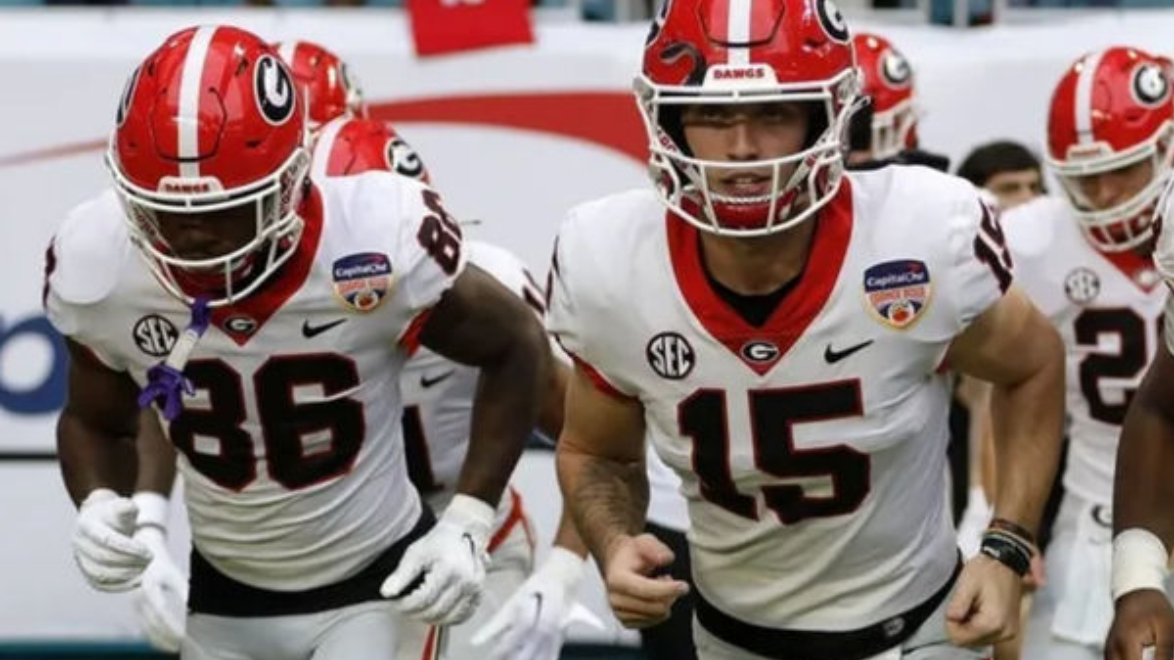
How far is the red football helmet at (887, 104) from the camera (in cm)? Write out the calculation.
Edges: (882, 35), (877, 161)
True size ≈ 27.7 cm
Size in the image = √((882 − 877)² + (161 − 35)²) = 126 px
Focal length ≈ 6570 px
Distance from the camera = focal length × true size ÷ size in the image = 6570 × 27.7 ÷ 126 = 1444.4 cm
